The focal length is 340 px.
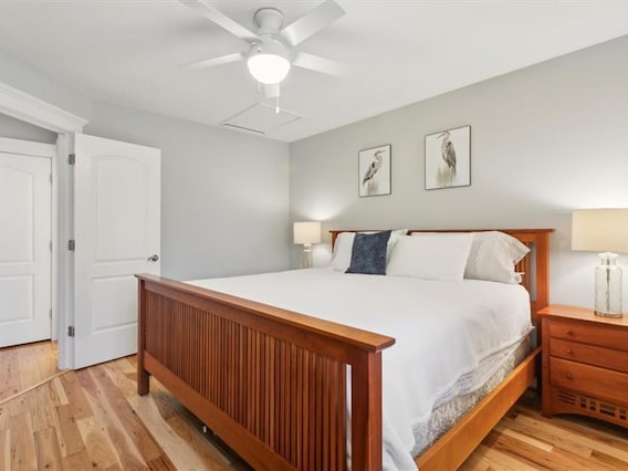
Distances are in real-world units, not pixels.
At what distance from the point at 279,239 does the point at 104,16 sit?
3.14 metres

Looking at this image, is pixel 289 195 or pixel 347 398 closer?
pixel 347 398

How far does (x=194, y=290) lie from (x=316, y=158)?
9.62 feet

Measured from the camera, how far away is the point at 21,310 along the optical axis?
3.37 metres

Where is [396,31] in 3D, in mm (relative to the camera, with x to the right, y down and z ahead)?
(503, -1251, 2115)

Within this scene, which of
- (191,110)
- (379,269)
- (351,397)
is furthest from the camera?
(191,110)

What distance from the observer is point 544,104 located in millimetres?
2585

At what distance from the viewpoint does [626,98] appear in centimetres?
226

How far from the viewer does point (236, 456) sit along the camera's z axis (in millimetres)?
1753

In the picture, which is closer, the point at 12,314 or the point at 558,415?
the point at 558,415

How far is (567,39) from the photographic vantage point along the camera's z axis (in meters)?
2.27

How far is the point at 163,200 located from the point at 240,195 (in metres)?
0.97

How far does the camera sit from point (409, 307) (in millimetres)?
1629

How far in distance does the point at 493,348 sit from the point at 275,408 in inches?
46.4

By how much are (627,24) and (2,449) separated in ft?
14.1

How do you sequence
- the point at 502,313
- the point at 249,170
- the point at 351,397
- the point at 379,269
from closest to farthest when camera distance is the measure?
the point at 351,397
the point at 502,313
the point at 379,269
the point at 249,170

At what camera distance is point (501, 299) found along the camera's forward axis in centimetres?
205

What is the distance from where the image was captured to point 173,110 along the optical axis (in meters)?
3.44

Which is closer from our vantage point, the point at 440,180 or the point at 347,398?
the point at 347,398

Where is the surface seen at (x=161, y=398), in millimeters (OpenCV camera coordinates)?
(-1044, 1118, 2318)

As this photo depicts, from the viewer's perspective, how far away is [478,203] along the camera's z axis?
2.95 metres

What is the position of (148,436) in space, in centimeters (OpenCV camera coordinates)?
(-92, 112, 188)

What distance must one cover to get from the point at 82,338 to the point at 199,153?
7.18ft
